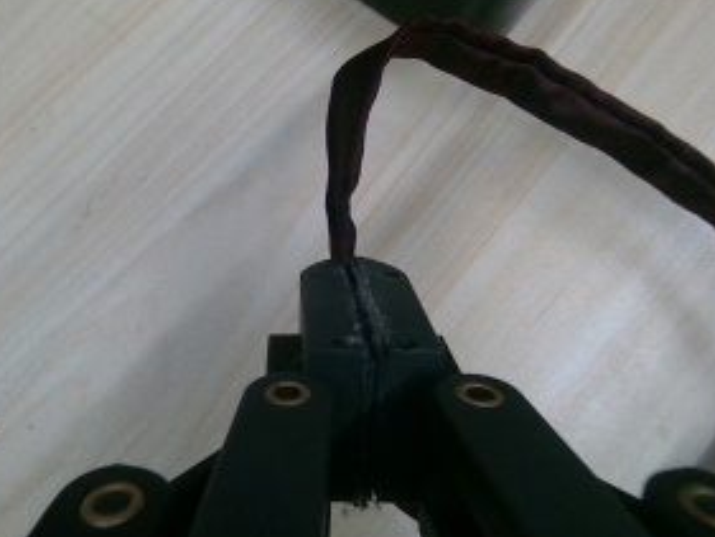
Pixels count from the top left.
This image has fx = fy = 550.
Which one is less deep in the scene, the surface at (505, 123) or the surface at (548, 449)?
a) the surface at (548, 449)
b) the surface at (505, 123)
a

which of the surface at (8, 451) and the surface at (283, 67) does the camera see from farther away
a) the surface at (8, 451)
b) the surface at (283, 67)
b

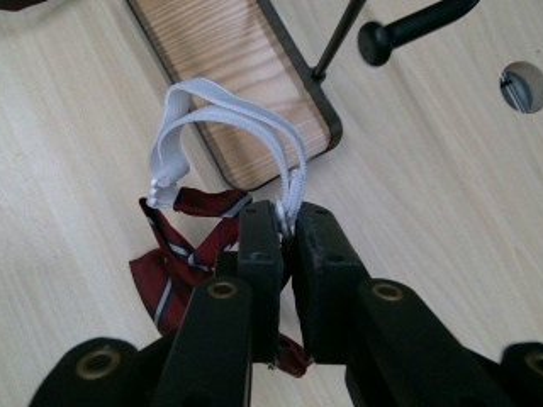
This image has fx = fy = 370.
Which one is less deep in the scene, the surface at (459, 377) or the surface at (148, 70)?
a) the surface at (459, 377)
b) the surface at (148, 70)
a

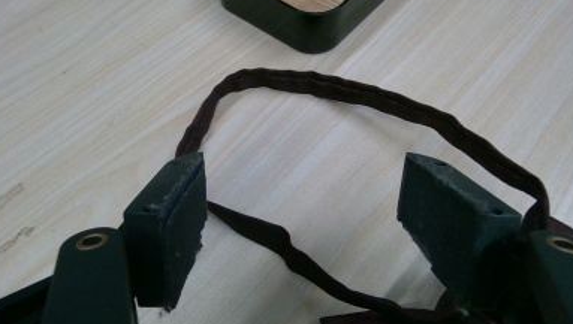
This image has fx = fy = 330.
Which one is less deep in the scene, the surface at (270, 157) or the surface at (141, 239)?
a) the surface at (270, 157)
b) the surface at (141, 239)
b

